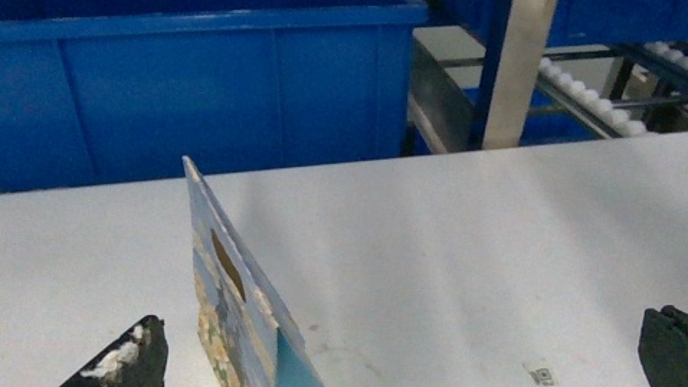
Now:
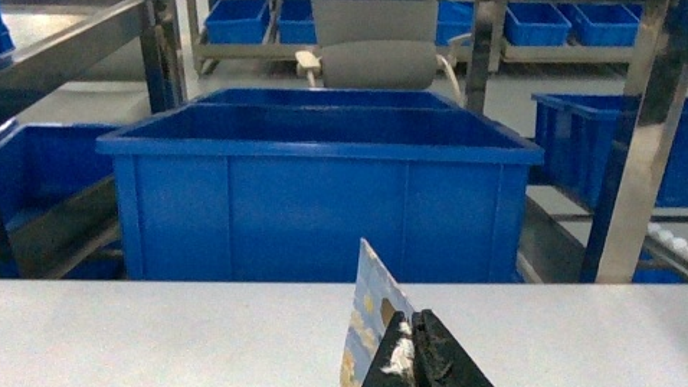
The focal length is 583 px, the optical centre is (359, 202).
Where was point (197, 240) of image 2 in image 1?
[45, 139]
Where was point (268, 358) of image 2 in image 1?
[129, 272]
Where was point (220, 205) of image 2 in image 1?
[62, 97]
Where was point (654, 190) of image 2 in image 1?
[538, 48]
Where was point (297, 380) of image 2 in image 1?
[161, 293]
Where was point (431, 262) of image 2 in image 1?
[312, 138]
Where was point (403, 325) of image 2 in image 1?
on the gripper
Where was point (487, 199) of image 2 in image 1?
[366, 65]
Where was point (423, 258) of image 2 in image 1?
[304, 134]
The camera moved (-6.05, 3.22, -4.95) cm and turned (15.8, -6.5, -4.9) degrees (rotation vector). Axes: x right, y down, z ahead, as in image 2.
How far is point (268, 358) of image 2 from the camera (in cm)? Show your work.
Match in image 1: (129, 272)
Lens distortion: small
Corrected for the turn = (129, 272) rotated by (-15.8, 6.5, 4.9) degrees = (178, 420)
Parallax in x = 178 - 268 = -90 px
Pixels from centre = 178 - 359 = -181 px
Depth = (focal length * move right - pixels from centre * move ahead) / parallax = (583 * (-6.05) - (-181) * (-4.95)) / (-90) = (-3527.15 - 895.95) / (-90) = -4423.1 / (-90) = 49.1 cm
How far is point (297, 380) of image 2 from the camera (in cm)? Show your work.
Match in image 1: (161, 293)
Lens distortion: small
Corrected for the turn = (161, 293) rotated by (-15.8, 6.5, 4.9) degrees = (205, 447)
Parallax in x = 205 - 297 = -92 px
Pixels from centre = 205 - 359 = -154 px
Depth = (focal length * move right - pixels from centre * move ahead) / parallax = (583 * (-6.05) - (-154) * (-4.95)) / (-92) = (-3527.15 - 762.3) / (-92) = -4289.45 / (-92) = 46.6 cm
